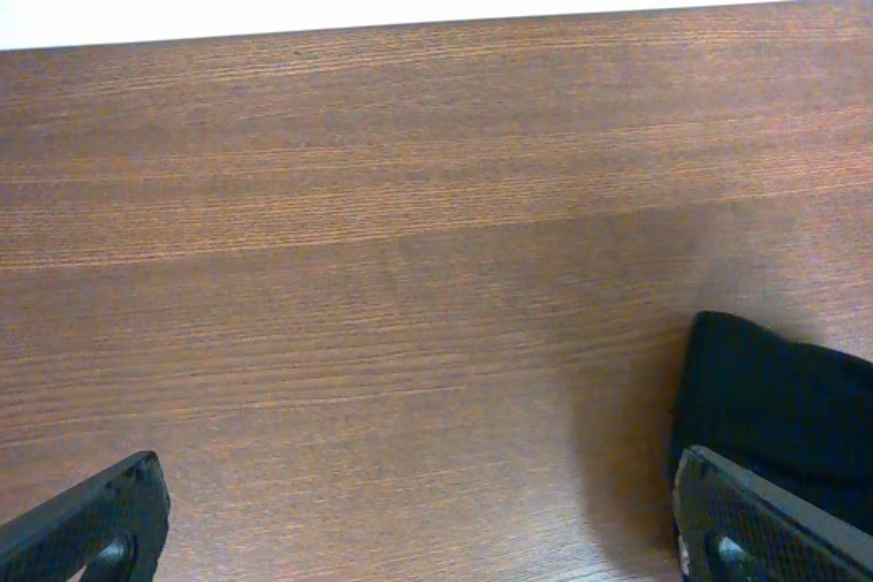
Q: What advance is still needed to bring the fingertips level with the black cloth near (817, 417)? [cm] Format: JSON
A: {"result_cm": 15.3}
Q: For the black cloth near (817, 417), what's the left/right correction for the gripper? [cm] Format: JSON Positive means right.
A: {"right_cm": 21.3}
